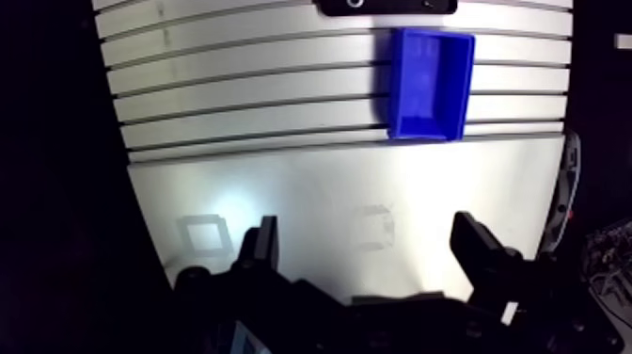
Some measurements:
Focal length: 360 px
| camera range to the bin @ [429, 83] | 51.7 cm |
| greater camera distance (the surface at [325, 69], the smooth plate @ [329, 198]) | The smooth plate @ [329, 198] |
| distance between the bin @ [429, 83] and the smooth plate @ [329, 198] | 24.9 cm |
